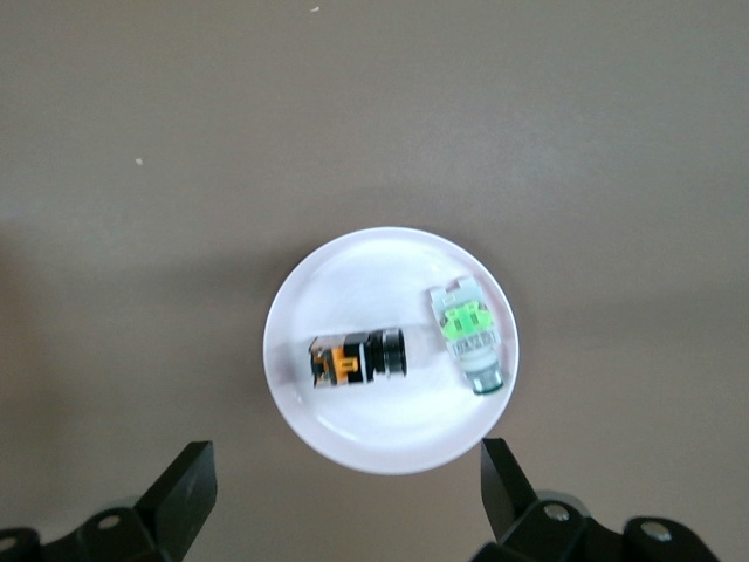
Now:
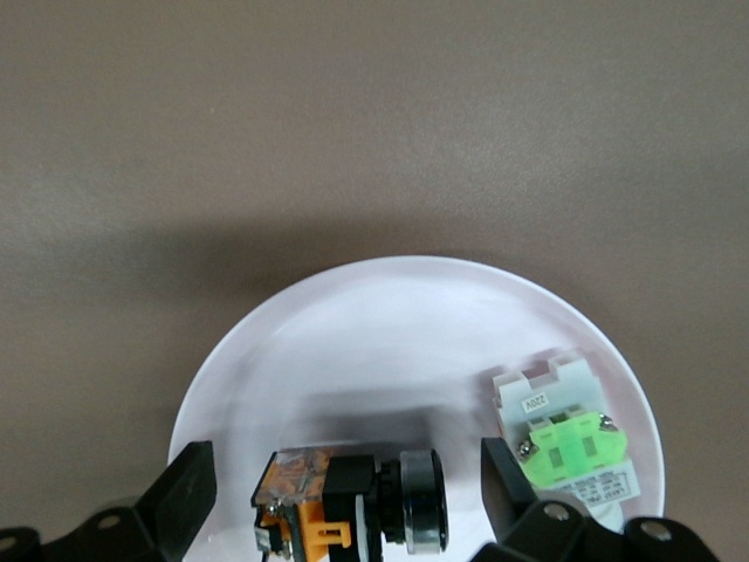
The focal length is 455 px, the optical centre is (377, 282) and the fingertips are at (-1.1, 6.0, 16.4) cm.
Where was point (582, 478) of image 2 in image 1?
[471, 335]
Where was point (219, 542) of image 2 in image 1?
[289, 386]
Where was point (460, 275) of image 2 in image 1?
[412, 238]
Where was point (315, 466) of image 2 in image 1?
[339, 338]
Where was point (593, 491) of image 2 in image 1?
[477, 341]
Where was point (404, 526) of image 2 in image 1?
[384, 364]
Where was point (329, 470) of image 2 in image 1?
[346, 337]
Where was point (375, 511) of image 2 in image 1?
[369, 352]
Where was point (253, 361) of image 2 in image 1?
[304, 289]
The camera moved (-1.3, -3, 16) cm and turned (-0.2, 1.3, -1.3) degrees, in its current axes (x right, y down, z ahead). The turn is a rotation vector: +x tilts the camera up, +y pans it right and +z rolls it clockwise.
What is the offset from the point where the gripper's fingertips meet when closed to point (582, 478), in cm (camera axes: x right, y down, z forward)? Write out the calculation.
Same point in image 1: (471, 335)
Lens distortion: small
Without the rotation = (471, 335) rotated by (0.2, -1.3, 1.3) degrees = (459, 335)
Shift in y = 335 - 478 = -143 px
Pixels from centre = 335 - 282 = 53 px
Depth = (focal length * move down - pixels from centre * move ahead) / shift = (455 * (-3) - 53 * 16) / (-143) = (-1365 - 848) / (-143) = -2213 / (-143) = 15.5 cm
Right of the camera = (x - centre x) * depth / focal length = (582 - 377) * 15.5 / 455 = 7.0 cm
Down from the camera = (y - centre y) * depth / focal length = (478 - 282) * 15.5 / 455 = 6.7 cm
From the fingertips = (right, down, depth) - fingertips = (7.0, 6.7, 15.5) - (-1.1, 6.0, 16.4) = (8.1, 0.7, -0.9) cm
Would closing now pinch that exact spot? no
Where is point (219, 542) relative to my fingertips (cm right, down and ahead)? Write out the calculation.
Same point in image 1: (289, 386)
Lens distortion: small
Without the rotation = (289, 386) rotated by (0.2, -1.3, 1.3) degrees = (276, 383)
Shift in y = 383 - 542 = -159 px
Pixels from centre = 383 - 282 = 101 px
Depth = (focal length * move down - pixels from centre * move ahead) / shift = (455 * (-3) - 101 * 16) / (-159) = (-1365 - 1616) / (-159) = -2981 / (-159) = 18.7 cm
Right of the camera ~ -6.6 cm
Down from the camera ~ 10.8 cm
From the fingertips = (right, down, depth) - fingertips = (-6.6, 10.8, 18.7) - (-1.1, 6.0, 16.4) = (-5.5, 4.8, 2.3) cm
Would closing now pinch that exact spot? no
